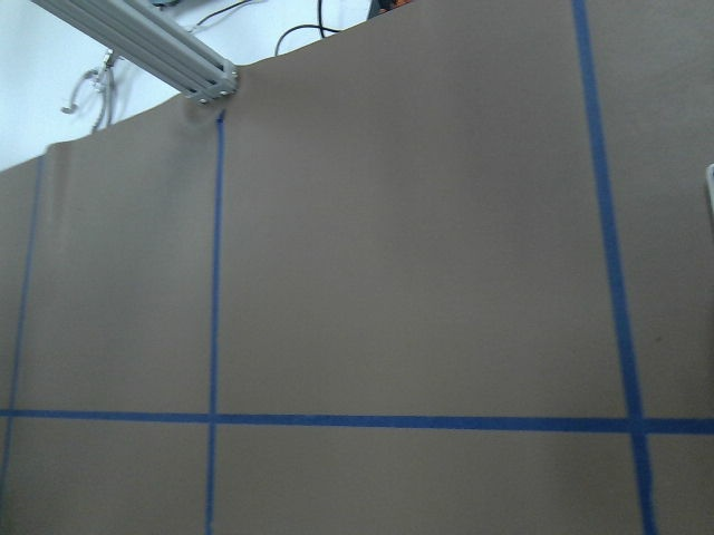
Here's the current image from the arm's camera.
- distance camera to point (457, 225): 17.3 inches.
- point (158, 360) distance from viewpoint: 23.4 inches.
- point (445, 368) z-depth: 16.5 inches.
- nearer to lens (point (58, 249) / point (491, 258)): Point (491, 258).
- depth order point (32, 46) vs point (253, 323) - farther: Point (32, 46).
